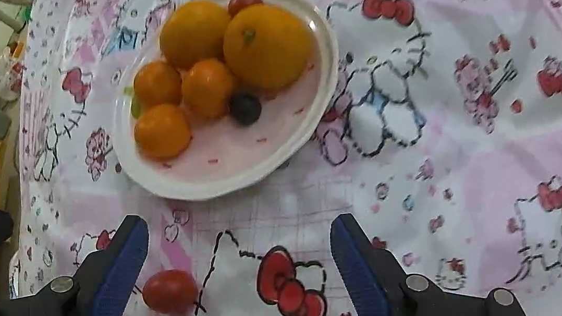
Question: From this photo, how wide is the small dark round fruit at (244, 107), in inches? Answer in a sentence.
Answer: The span of the small dark round fruit at (244, 107) from edge to edge is 0.9 in.

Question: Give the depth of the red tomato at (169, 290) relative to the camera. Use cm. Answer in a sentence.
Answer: From where the picture was taken, the red tomato at (169, 290) is about 19.3 cm away.

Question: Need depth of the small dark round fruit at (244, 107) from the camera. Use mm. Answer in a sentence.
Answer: From the lens, the small dark round fruit at (244, 107) is about 233 mm away.

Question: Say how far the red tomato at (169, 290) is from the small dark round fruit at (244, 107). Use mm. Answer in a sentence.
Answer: The real-world distance between the red tomato at (169, 290) and the small dark round fruit at (244, 107) is approximately 139 mm.

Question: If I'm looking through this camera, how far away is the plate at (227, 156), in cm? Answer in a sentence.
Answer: The distance from the camera to the plate at (227, 156) is 23.5 cm.

